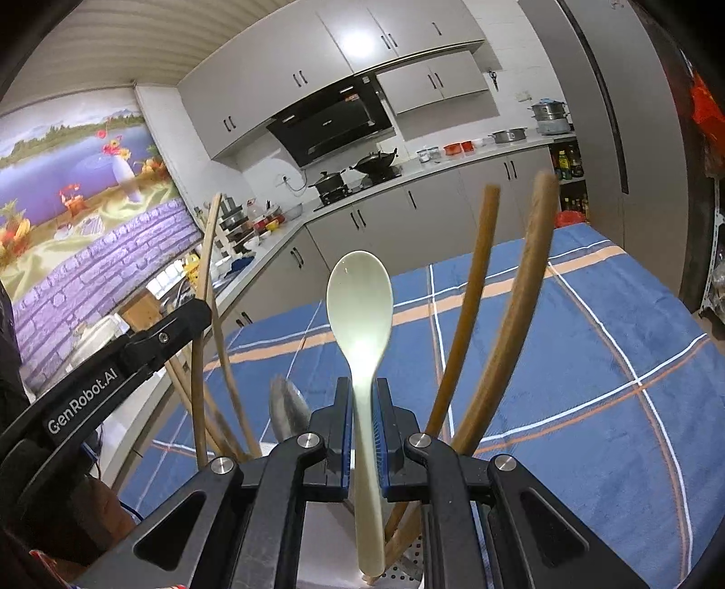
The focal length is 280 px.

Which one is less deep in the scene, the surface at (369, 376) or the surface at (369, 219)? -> surface at (369, 376)
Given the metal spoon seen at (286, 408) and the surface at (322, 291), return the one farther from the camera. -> surface at (322, 291)
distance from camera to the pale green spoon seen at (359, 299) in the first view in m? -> 0.14
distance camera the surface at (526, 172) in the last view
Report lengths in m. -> 1.52
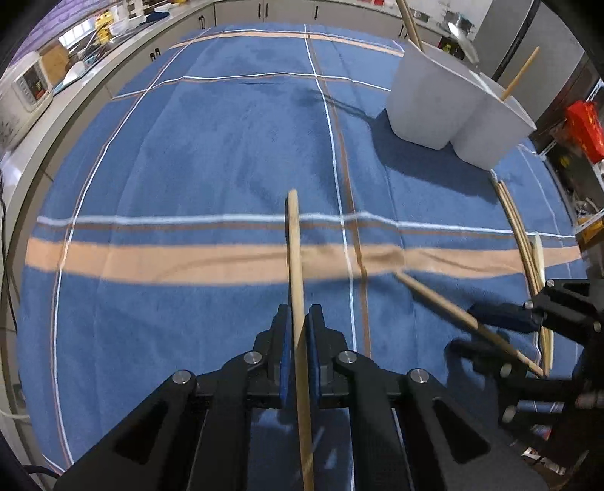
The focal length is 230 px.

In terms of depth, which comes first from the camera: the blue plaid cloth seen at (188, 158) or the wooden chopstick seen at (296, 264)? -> wooden chopstick
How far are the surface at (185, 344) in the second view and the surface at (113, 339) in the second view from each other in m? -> 0.06
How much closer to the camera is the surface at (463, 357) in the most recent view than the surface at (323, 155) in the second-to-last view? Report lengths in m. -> 1.95
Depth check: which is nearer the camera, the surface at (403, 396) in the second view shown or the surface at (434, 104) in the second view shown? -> surface at (403, 396) in the second view shown
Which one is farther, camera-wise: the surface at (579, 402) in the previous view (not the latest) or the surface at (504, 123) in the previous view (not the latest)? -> surface at (504, 123) in the previous view (not the latest)
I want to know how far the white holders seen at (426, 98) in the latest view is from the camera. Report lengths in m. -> 0.14
